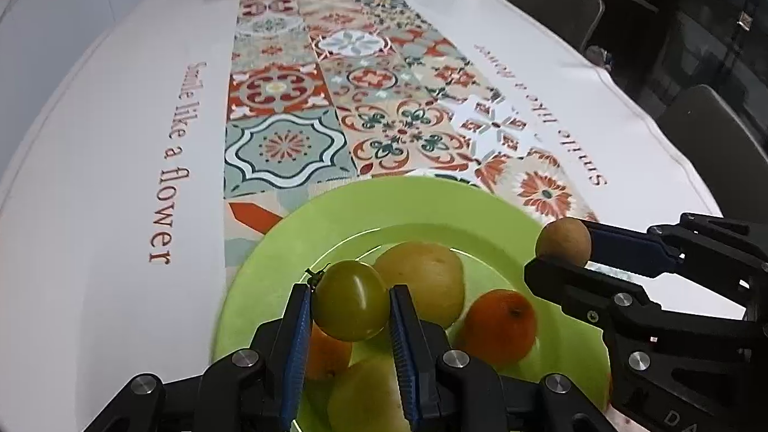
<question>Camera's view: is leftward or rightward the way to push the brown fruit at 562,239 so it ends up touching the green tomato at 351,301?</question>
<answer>leftward</answer>
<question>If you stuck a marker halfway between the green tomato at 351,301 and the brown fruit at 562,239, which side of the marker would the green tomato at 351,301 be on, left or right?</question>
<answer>left</answer>
